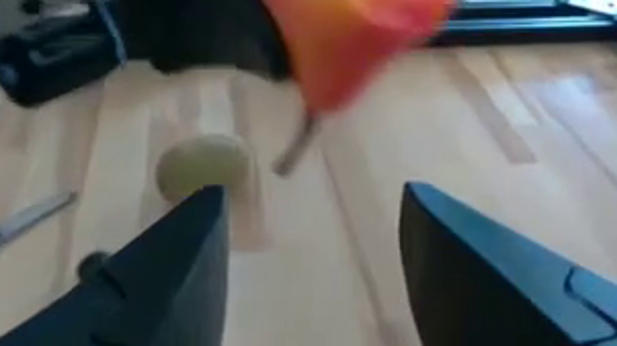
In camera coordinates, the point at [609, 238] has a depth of 46.8 centimeters.
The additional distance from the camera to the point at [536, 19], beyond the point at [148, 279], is 65.2 centimeters.
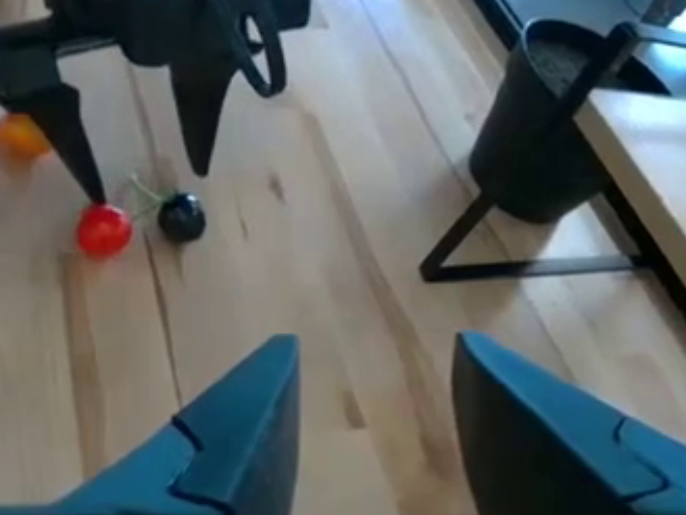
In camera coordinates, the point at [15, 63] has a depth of 26.9 centimeters.
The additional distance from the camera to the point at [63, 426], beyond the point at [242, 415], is 19.7 centimeters.
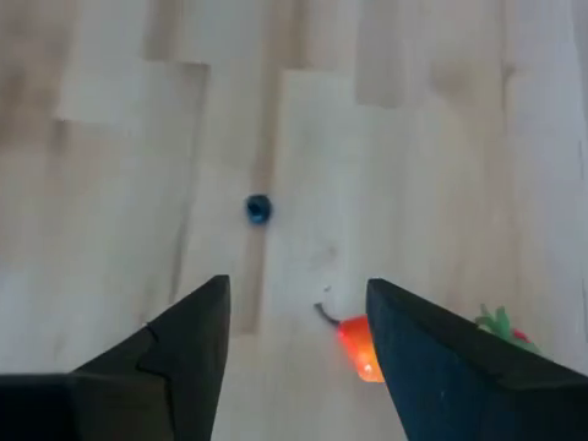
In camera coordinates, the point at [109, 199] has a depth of 21.1 centimeters.
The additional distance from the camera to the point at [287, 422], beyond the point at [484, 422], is 12.8 centimeters.
